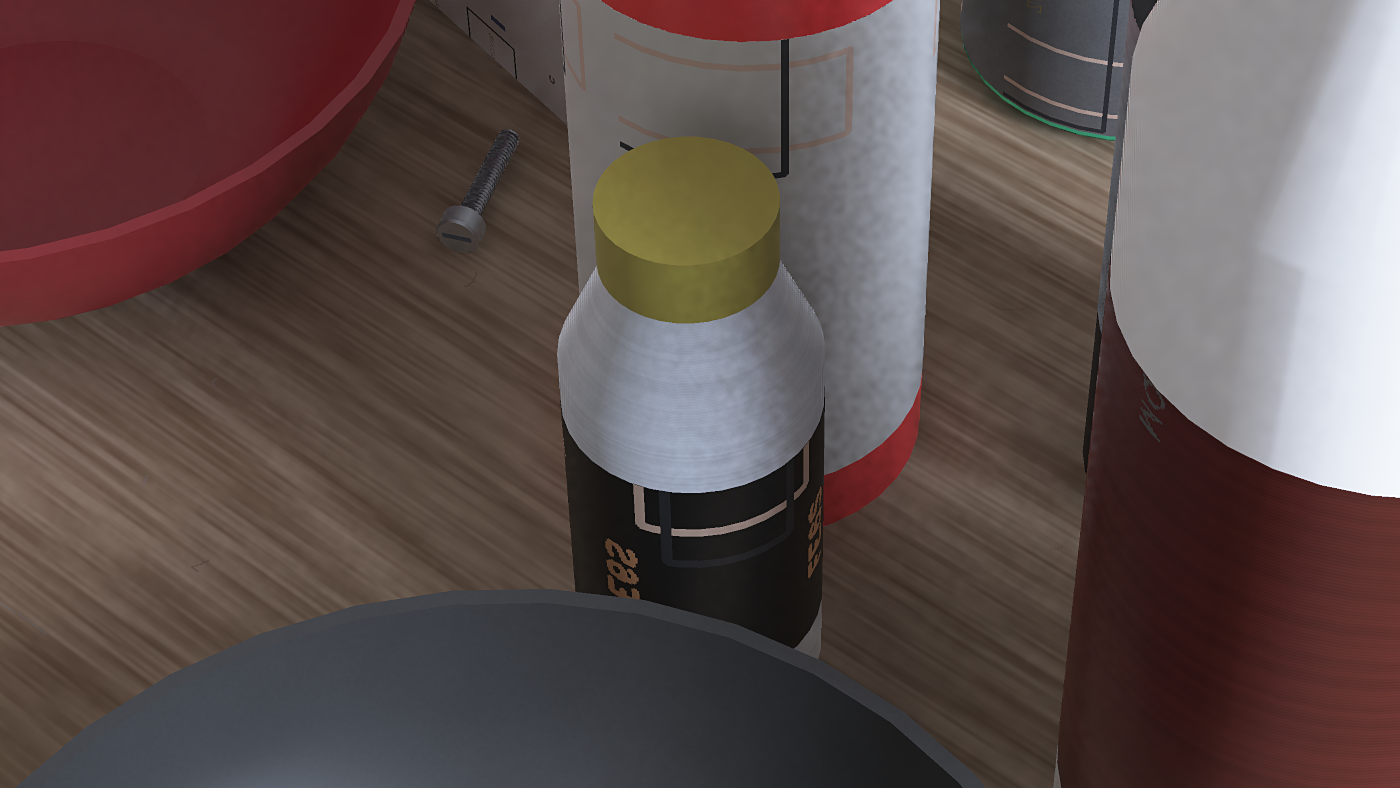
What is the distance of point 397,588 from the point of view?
580 mm

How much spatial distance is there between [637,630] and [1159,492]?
0.115m

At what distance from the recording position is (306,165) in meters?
0.592

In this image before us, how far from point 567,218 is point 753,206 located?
0.166 m

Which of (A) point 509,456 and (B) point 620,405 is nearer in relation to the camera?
(B) point 620,405

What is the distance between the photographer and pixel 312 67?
2.159 feet

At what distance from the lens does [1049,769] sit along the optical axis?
1.800ft

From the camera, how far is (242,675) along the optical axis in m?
0.498

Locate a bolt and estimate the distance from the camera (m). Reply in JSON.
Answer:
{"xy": [466, 217], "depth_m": 0.636}

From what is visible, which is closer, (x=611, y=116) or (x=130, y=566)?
(x=611, y=116)

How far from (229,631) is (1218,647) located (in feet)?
0.715

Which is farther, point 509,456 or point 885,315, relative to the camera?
point 509,456

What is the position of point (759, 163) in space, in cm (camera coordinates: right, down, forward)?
(1.0, -3.7, 49.4)

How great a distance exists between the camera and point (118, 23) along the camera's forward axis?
2.255 feet

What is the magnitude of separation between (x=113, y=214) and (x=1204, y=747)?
296 mm

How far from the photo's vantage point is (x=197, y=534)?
591 mm

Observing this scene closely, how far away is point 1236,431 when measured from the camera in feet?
1.302

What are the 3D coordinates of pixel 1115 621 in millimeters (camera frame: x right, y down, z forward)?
(61, 33, 447)
